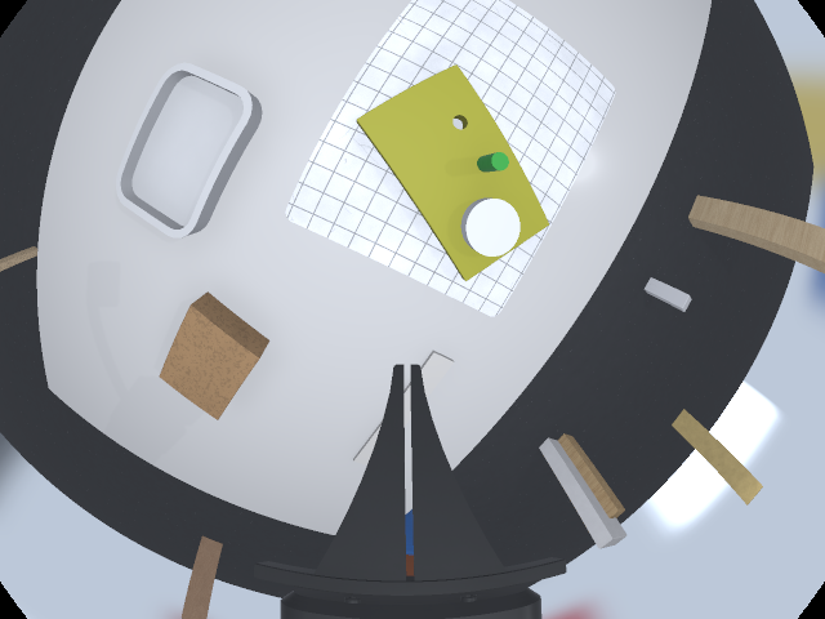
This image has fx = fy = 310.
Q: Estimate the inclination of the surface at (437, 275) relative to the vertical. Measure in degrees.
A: 90°.
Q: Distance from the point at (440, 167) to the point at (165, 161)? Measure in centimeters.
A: 24.5 centimeters.
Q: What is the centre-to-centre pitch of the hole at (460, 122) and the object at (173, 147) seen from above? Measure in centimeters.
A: 23.8 centimeters.
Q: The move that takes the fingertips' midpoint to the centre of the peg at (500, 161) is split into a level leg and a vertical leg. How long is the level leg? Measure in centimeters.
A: 12.7 centimeters.
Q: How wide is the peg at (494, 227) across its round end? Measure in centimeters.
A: 4.8 centimeters.
